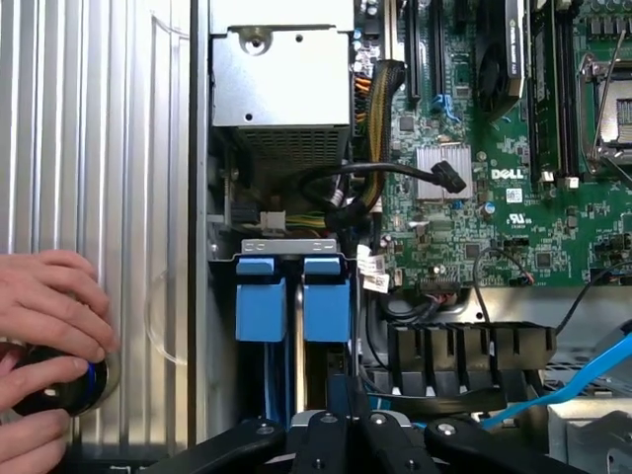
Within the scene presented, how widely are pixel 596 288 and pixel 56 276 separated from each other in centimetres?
43.9

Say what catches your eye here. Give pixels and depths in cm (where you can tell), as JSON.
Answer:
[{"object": "dark round knob", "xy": [60, 391], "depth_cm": 28.8}, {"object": "light blue data cable", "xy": [584, 380]}]

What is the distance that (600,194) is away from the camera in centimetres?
32.2

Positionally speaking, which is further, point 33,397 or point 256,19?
point 33,397

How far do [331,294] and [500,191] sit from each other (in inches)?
8.43

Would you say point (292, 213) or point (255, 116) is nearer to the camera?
point (255, 116)

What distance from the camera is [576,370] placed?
11.55 inches

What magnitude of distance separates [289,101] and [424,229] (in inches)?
7.18

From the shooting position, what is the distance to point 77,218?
35.0 cm

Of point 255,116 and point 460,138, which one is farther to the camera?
point 460,138

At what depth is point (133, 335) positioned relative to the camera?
34.4cm

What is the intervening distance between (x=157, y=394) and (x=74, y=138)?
0.801 ft

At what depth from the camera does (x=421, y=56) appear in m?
0.328

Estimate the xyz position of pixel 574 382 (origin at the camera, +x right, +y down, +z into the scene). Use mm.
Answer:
(133, 72, 197)

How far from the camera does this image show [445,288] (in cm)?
31.4

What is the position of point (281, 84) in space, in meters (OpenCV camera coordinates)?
(-0.015, -0.072, 0.178)

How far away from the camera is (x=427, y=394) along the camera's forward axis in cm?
23.7

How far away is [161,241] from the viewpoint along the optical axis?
0.348 m
